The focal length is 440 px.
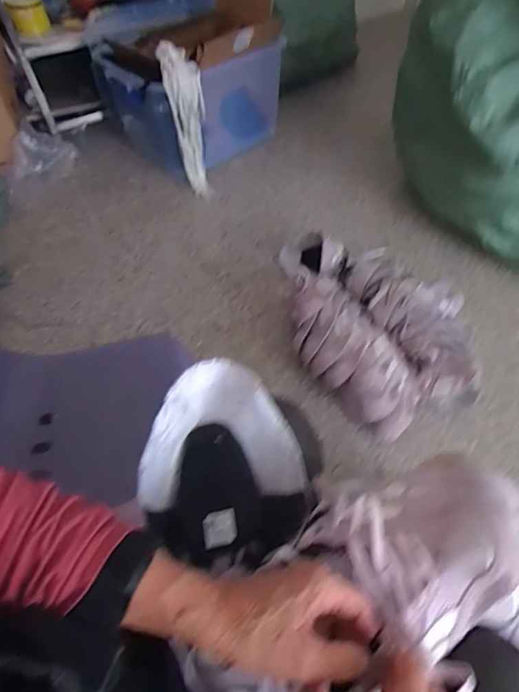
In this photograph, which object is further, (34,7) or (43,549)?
(34,7)

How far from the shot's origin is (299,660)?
0.321 m

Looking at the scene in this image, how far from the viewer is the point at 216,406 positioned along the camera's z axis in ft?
1.626

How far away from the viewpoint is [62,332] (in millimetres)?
1204

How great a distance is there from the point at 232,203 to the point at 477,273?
2.671 ft

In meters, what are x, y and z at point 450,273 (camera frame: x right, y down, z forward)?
(0.559, -0.213, 1.221)

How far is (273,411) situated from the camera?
0.489 m

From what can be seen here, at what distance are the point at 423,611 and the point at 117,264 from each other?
1177 mm

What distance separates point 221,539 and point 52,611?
0.518ft

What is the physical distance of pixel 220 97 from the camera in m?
1.448

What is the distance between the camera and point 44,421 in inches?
28.90

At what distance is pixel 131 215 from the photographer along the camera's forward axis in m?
1.517

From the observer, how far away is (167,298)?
1.252 meters

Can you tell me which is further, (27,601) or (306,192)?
(306,192)

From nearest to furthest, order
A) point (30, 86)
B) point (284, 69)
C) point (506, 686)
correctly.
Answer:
point (506, 686) → point (30, 86) → point (284, 69)

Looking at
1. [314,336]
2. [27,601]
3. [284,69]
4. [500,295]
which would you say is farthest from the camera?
[284,69]

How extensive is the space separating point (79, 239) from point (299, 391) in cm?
87.5

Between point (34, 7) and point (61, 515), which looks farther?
point (34, 7)

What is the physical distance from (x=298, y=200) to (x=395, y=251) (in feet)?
1.259

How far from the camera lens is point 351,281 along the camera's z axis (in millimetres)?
1101

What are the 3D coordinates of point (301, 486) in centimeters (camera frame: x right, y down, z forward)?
(4.5, 14.2, 47.6)

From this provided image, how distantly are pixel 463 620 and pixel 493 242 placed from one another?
3.475 feet

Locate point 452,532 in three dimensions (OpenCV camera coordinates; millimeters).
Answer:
(173, 164, 404)
